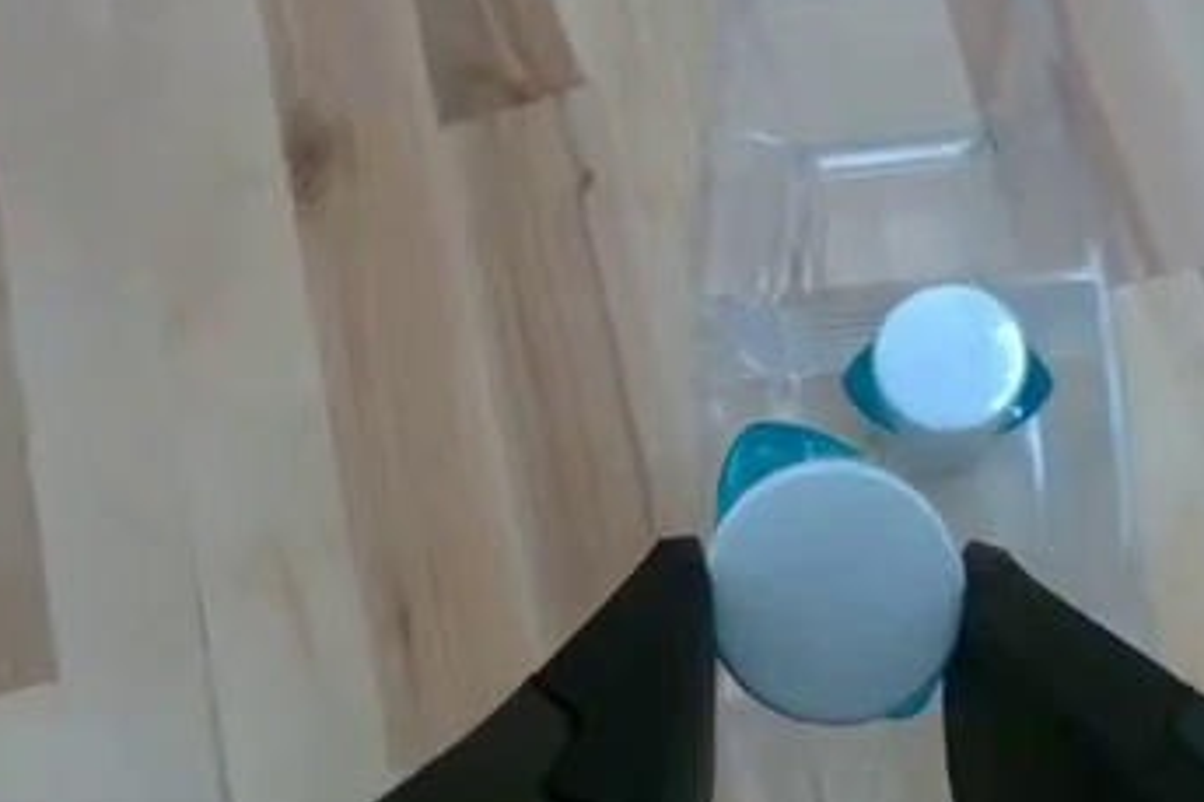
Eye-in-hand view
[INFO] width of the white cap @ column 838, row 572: 2.0cm
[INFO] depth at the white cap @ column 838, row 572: 9.5cm
